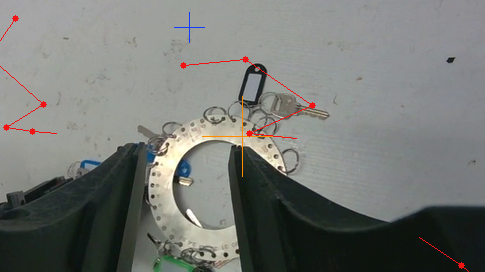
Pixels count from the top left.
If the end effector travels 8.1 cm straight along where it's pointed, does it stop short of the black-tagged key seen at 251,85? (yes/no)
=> yes
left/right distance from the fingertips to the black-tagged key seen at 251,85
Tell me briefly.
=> It comes to 6.4 cm right.
